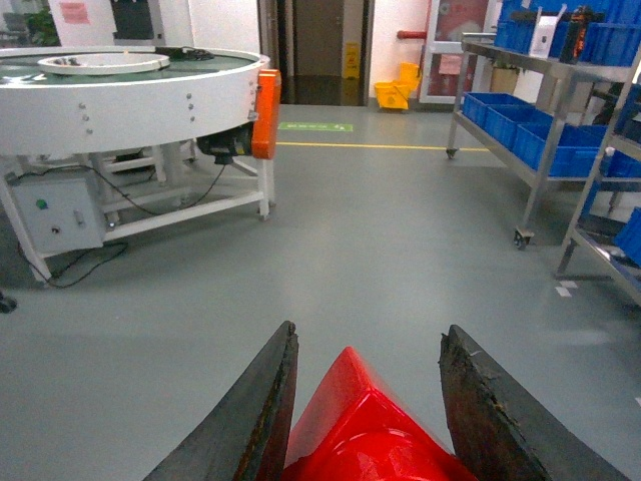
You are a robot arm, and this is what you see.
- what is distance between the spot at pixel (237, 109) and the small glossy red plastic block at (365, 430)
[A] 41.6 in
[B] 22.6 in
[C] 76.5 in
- C
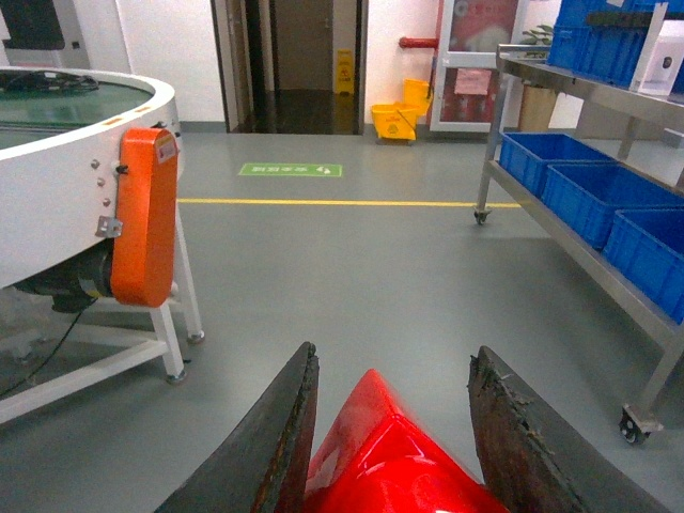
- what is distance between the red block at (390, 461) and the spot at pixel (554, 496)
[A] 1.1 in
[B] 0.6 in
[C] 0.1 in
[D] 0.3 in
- A
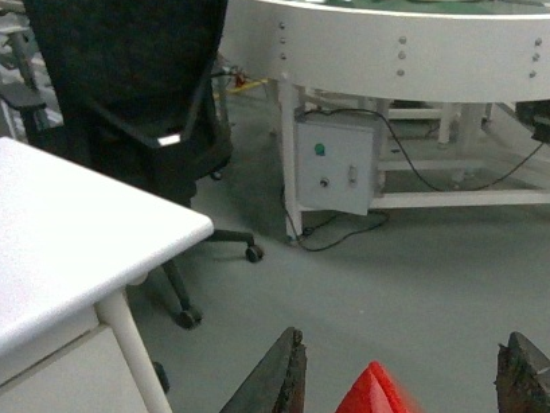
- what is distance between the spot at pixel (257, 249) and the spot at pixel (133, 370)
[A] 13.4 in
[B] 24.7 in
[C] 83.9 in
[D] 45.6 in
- D
